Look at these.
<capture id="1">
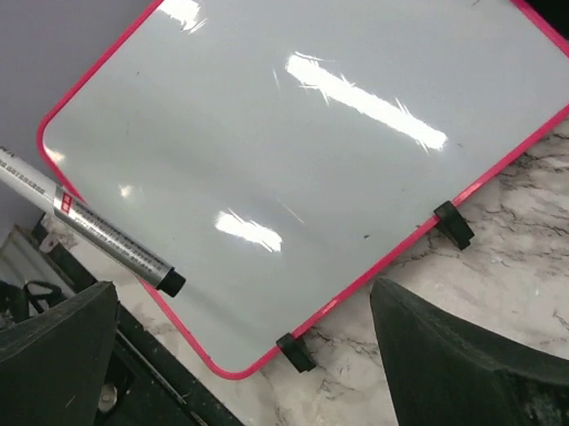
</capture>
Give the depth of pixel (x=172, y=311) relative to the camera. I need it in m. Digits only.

0.345

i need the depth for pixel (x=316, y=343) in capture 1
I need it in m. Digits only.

0.355

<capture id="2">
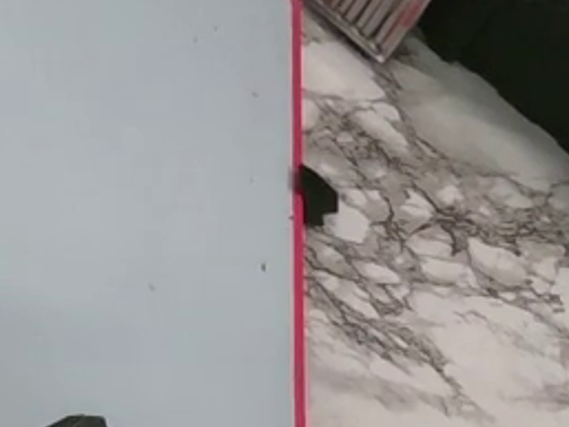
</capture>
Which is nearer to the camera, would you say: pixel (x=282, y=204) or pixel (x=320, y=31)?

pixel (x=282, y=204)

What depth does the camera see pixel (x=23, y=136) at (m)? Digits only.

0.339

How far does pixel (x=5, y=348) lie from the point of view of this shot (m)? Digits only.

0.300

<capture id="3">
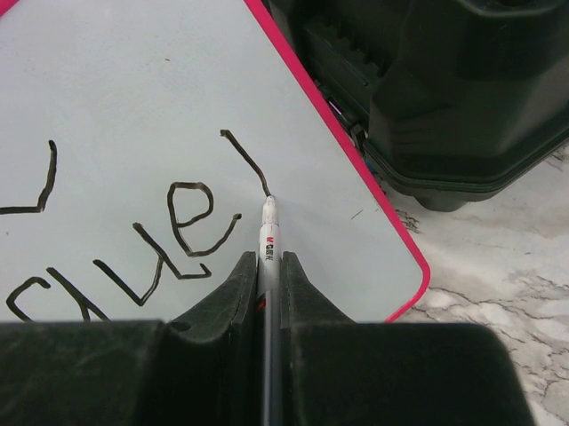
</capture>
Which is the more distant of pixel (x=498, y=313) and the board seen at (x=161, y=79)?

pixel (x=498, y=313)

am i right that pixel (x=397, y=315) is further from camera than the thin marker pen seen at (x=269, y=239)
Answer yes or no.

yes

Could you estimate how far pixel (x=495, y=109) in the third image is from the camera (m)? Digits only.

0.141

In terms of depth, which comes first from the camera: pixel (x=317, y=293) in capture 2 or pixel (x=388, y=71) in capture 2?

pixel (x=317, y=293) in capture 2

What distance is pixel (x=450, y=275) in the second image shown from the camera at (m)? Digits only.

0.481

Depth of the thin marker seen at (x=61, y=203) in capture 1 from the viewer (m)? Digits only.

0.148

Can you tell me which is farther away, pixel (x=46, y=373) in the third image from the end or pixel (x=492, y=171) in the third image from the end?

pixel (x=492, y=171) in the third image from the end

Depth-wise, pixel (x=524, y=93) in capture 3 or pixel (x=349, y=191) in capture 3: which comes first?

pixel (x=524, y=93) in capture 3

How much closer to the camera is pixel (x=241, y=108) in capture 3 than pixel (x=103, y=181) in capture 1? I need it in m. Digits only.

0.199

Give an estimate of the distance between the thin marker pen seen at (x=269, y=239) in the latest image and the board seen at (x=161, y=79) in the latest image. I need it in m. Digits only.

0.080

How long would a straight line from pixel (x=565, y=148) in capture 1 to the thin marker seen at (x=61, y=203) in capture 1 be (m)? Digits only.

0.334

